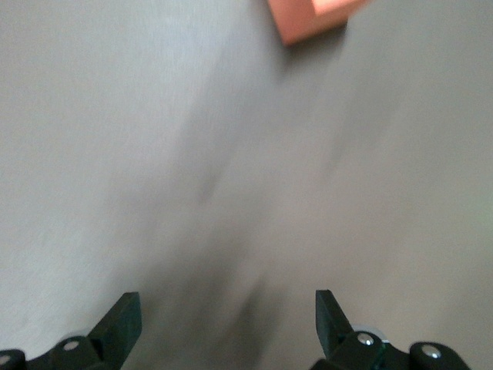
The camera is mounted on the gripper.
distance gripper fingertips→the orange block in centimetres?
17.7

